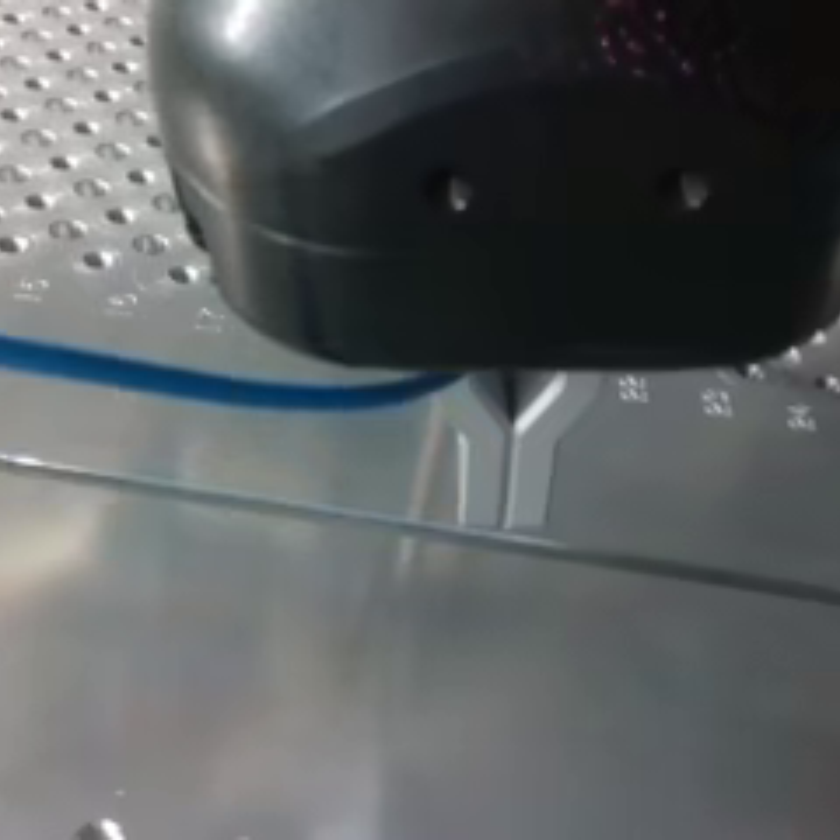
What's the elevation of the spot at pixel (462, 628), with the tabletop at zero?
around 0.0 cm

